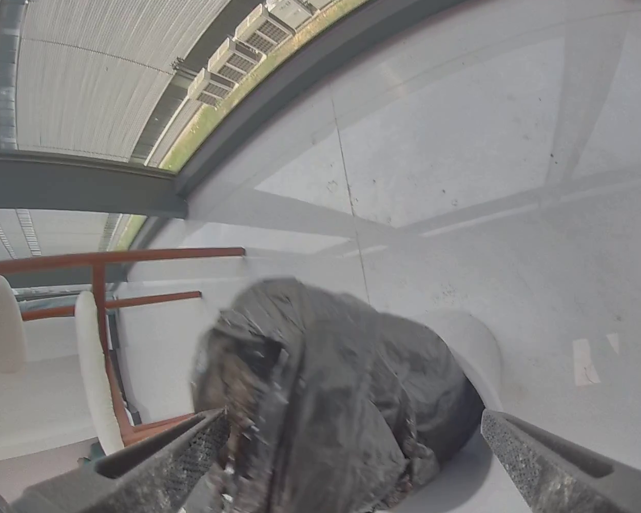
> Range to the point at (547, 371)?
It's about 28.0 centimetres away.
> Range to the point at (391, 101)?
It's about 47.3 centimetres away.
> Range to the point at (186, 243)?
It's about 104.6 centimetres away.
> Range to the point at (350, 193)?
It's about 52.8 centimetres away.
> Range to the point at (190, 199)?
It's about 101.6 centimetres away.
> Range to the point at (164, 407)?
It's about 133.0 centimetres away.
